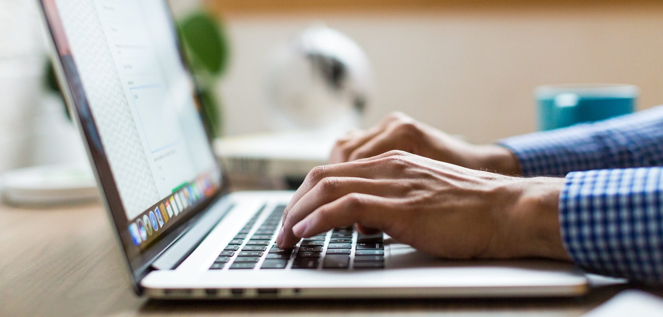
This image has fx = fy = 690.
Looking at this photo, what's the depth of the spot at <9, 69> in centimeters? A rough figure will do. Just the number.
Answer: 82
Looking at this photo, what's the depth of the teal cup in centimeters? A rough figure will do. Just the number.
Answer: 74
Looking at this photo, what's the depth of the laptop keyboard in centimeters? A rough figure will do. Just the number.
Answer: 43
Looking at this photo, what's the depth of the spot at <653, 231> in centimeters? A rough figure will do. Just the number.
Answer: 39
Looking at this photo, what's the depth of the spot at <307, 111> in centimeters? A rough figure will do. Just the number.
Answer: 92
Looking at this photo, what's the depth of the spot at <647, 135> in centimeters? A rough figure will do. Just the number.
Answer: 62
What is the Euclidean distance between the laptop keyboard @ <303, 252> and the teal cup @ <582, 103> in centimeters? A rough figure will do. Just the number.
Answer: 44
